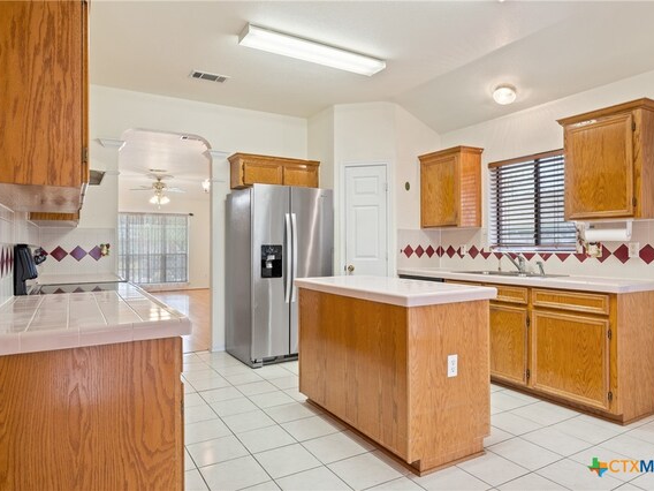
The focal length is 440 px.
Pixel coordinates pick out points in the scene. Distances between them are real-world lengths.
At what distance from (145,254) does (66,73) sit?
10542 mm

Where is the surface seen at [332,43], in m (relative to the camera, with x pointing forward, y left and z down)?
(3.40, -0.04, -1.57)

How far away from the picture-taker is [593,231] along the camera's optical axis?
3.40m

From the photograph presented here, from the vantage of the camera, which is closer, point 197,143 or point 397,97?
point 397,97

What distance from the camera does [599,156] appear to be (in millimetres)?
3211

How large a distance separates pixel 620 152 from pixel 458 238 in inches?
76.9

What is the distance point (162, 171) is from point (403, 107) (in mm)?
5142

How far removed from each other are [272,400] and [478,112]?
339cm

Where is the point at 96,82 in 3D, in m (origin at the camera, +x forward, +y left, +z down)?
(4.13, 2.21, -1.56)

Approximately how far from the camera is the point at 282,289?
4.45 metres

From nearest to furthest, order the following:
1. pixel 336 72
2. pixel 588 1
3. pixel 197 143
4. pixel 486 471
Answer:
pixel 486 471 → pixel 588 1 → pixel 336 72 → pixel 197 143

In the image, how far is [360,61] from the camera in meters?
3.62

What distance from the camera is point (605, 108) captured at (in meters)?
3.16

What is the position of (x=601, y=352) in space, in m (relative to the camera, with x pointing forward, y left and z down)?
(2.94, -1.82, 0.71)

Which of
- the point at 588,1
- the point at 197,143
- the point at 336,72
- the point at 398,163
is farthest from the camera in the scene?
the point at 197,143

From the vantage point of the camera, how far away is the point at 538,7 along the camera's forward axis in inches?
114

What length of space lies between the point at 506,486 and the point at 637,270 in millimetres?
2116

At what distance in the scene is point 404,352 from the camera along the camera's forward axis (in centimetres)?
222

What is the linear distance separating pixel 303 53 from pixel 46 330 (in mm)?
2812

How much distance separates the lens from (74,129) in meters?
1.40

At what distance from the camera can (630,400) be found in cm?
292

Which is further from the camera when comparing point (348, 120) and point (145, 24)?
point (348, 120)

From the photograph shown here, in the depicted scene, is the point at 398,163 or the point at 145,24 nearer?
the point at 145,24
